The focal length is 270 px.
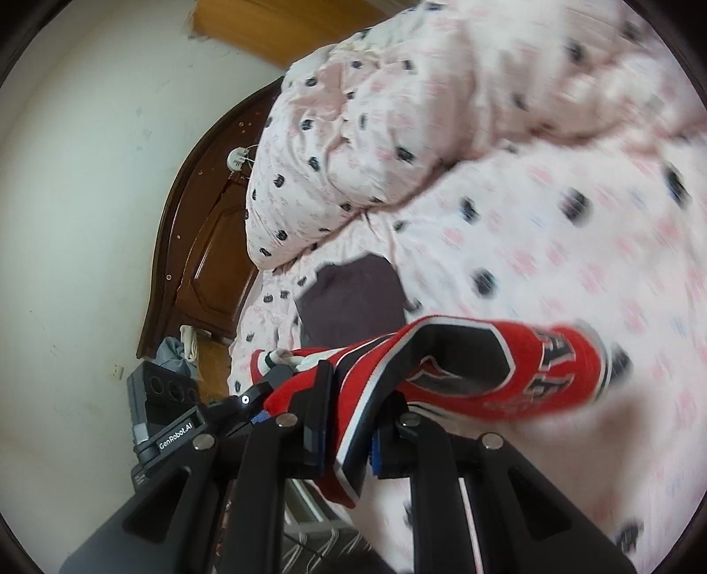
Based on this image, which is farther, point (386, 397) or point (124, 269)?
point (124, 269)

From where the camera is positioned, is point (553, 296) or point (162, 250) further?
point (162, 250)

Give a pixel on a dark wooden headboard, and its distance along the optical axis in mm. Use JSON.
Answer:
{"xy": [199, 247], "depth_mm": 1150}

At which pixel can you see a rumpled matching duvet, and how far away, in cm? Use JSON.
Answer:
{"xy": [376, 133], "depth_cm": 36.9}

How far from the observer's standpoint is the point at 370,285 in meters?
0.37

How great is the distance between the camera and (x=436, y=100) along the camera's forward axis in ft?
0.87

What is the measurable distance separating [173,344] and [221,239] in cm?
54.8

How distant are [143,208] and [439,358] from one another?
148.9 cm

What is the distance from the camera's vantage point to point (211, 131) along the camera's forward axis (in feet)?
3.63

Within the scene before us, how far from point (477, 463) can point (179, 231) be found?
4.670 ft

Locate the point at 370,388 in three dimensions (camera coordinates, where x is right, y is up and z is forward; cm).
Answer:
(0.8, -2.9, 8.4)

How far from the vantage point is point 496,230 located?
0.29 m

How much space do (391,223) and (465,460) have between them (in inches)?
18.27

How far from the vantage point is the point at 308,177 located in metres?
0.52

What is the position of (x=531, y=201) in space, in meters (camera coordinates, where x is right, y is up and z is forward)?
(0.201, 0.103, 0.231)

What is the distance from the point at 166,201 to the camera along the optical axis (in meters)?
1.07

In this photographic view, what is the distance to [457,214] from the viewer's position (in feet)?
1.15

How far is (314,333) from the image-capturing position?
38.7 cm

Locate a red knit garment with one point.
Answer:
[495, 375]

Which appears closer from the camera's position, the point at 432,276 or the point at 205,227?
the point at 432,276
